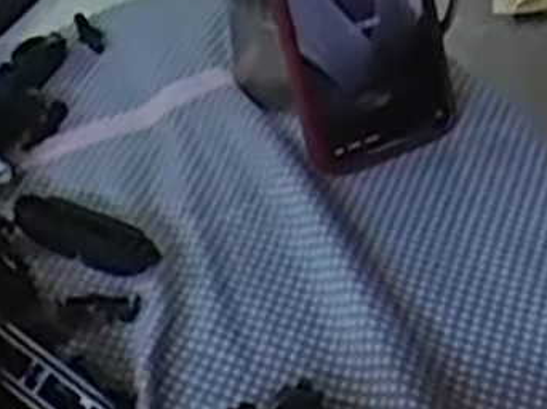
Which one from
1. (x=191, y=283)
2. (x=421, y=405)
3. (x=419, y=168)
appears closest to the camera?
(x=421, y=405)

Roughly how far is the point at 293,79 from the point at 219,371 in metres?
0.152

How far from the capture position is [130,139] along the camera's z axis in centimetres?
60.1

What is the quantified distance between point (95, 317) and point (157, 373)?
4.7 cm

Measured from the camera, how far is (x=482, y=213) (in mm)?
535

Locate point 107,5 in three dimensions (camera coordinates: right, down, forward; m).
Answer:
(-0.097, -0.117, 0.698)

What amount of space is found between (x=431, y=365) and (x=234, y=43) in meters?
0.236

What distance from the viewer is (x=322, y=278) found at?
501 millimetres

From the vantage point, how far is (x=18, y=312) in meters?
0.498

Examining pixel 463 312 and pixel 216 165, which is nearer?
pixel 463 312

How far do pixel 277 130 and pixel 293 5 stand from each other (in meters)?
0.074

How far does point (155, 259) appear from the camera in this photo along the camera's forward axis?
51.6 cm

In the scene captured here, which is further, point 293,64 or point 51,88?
point 51,88

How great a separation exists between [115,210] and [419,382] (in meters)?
0.178

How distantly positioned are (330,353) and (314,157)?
122 millimetres

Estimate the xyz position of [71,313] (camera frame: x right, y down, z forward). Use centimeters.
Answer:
(-8.5, 4.6, 50.3)

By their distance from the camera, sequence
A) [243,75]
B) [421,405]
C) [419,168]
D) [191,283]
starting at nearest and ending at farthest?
[421,405], [191,283], [419,168], [243,75]

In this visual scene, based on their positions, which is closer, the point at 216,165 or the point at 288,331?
the point at 288,331

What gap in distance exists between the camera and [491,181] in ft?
1.822

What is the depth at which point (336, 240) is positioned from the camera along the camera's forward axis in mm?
514

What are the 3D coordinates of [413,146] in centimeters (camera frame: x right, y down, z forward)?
(6.8, -2.8, 57.6)

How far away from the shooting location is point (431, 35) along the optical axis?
1.865ft

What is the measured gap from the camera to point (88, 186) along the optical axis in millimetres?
574
